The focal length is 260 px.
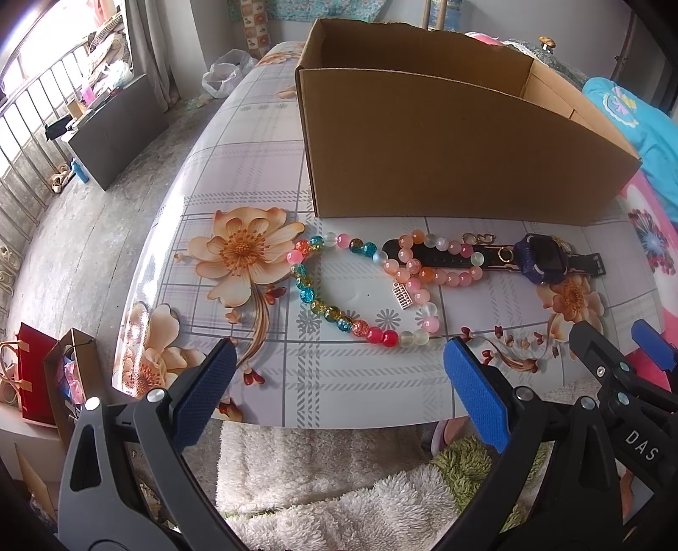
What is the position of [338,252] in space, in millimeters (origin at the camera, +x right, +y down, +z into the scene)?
(-1, -13, 180)

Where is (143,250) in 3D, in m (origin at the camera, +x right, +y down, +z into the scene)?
(-0.177, -0.019, 0.185)

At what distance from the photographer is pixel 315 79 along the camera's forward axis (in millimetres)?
97

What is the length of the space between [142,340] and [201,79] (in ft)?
5.876

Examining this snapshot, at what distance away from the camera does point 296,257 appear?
17.2 cm

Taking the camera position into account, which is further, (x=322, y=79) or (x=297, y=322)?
(x=297, y=322)

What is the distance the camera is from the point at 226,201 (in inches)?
7.91

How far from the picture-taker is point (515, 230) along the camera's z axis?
0.190 meters

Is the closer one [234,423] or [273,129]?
[234,423]

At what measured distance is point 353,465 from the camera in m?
0.157

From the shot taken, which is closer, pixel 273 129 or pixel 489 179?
pixel 489 179

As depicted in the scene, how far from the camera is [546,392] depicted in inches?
5.02

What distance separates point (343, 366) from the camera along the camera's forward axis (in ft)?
0.477

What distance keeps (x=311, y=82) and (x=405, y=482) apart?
250mm

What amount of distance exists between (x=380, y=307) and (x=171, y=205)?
20.7cm

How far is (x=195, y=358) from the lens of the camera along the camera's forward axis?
142mm

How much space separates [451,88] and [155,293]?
0.756ft

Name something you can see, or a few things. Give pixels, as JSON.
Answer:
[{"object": "pink-orange bracelet", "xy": [437, 263]}, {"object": "multicoloured bracelet", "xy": [335, 288]}]
